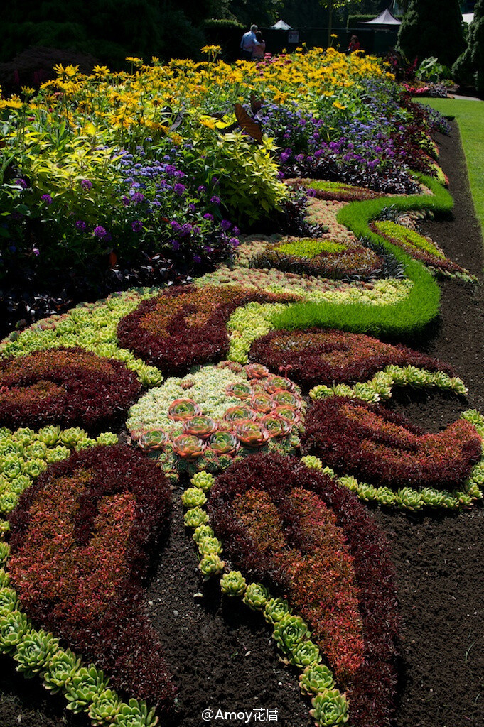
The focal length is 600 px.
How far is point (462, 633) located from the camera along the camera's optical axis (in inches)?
98.5

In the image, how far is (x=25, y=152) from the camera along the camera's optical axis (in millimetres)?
4910

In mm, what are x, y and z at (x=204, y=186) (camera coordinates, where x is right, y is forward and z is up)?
(-382, 6082, 1800)

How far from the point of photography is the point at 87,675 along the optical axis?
84.7 inches

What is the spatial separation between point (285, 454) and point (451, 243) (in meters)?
4.96

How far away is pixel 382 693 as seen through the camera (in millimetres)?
2191

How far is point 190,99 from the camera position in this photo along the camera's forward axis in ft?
25.0

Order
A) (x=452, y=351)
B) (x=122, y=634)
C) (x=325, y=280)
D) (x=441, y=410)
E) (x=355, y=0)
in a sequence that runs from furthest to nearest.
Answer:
(x=355, y=0)
(x=325, y=280)
(x=452, y=351)
(x=441, y=410)
(x=122, y=634)

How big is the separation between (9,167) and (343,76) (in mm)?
8155

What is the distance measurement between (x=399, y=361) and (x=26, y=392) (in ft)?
8.14

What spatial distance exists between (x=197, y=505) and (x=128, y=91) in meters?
6.73

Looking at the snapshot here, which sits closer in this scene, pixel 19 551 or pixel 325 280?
pixel 19 551

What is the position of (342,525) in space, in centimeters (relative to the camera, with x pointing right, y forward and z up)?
(48, 285, -77)

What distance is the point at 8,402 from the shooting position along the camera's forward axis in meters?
3.43

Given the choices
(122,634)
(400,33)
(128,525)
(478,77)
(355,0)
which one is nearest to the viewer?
(122,634)

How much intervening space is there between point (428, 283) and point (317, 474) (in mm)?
3137

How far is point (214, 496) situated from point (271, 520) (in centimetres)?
31

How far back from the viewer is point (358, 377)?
4016 mm

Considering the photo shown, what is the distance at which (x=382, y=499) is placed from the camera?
121 inches

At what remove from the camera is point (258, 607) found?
2.49 m

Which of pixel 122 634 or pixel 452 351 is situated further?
pixel 452 351

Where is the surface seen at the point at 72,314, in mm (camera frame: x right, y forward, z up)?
(-1281, 4520, 373)

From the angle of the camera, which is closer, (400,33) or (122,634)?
(122,634)
